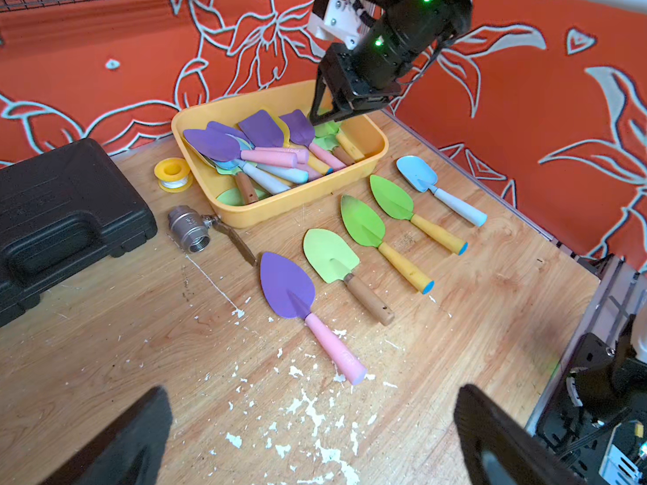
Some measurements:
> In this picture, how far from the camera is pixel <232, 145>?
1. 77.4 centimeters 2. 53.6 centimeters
2
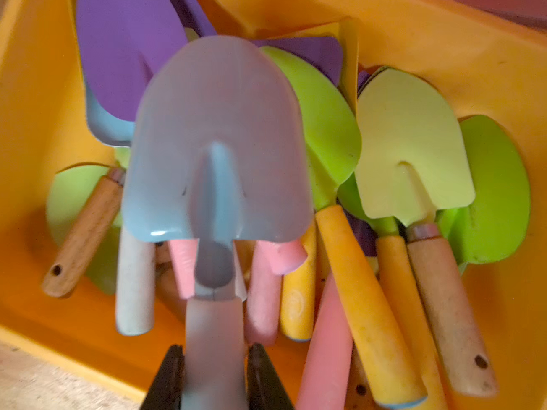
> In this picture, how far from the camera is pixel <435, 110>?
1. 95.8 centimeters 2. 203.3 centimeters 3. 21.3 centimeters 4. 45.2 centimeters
3
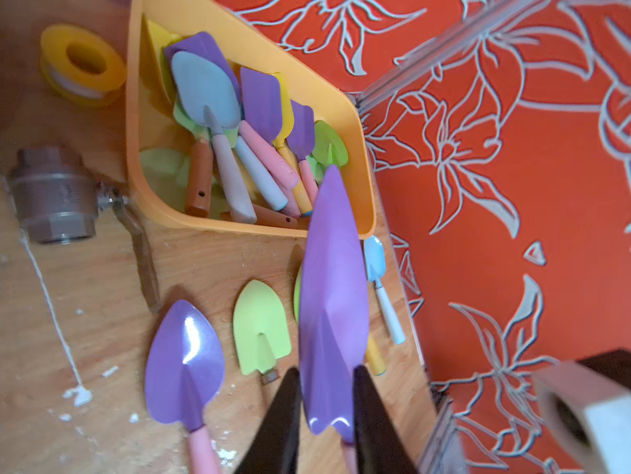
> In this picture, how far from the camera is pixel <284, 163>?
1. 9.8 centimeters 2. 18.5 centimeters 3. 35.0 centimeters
3
